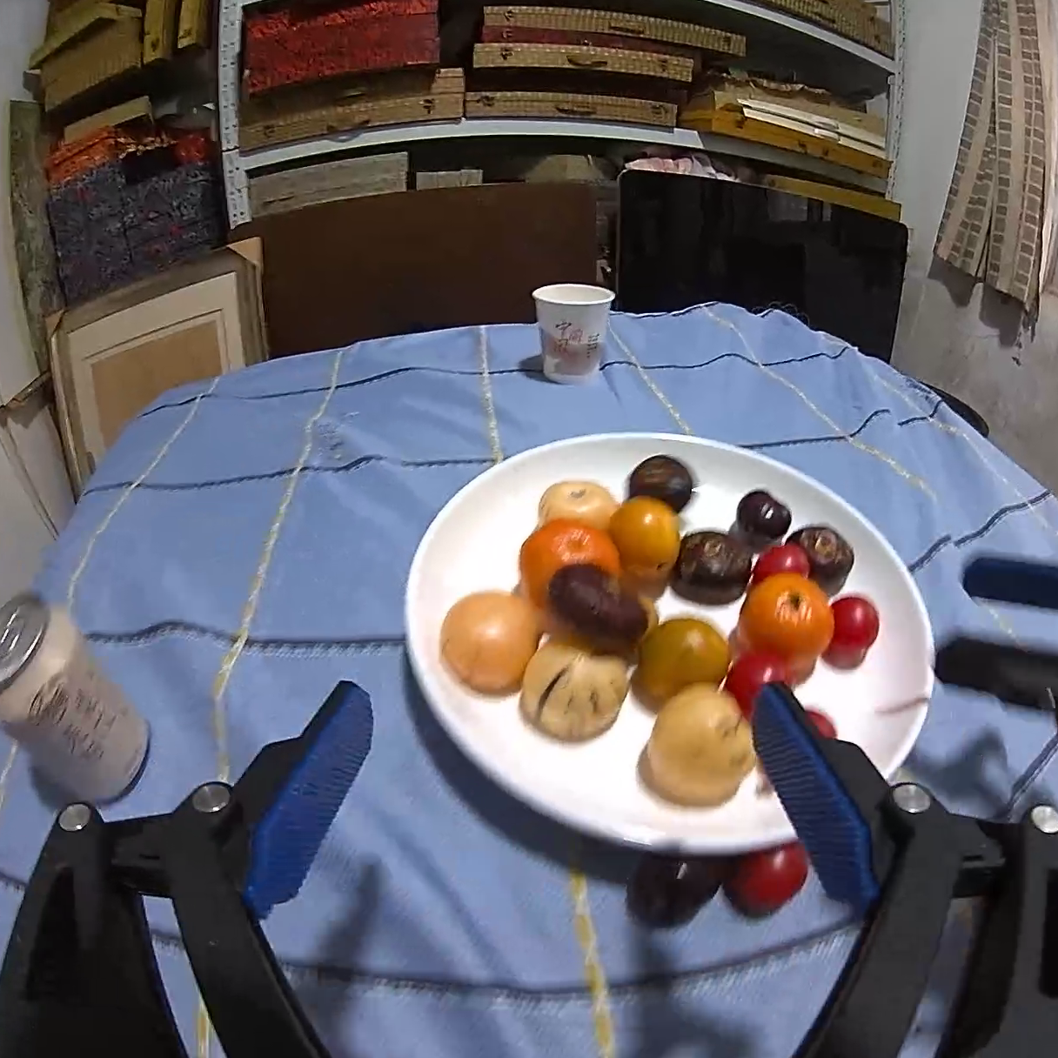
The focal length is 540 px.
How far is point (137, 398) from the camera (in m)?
0.969
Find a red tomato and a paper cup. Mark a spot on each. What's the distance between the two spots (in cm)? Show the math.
Red tomato: at (764, 879), depth ≈ 14.9 cm
Paper cup: at (570, 313), depth ≈ 43.3 cm
Difference across the image ≈ 32.2 cm
Depth difference = 43.3 − 14.9 = 28.4 cm
Straight-line distance = √(difference across the image² + depth difference²) = √(32.2² + 28.4²) = 42.9 cm
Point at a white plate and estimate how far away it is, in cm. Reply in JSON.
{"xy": [590, 788], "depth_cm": 18.7}
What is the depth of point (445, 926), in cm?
15.2
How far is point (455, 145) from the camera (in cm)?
101.6
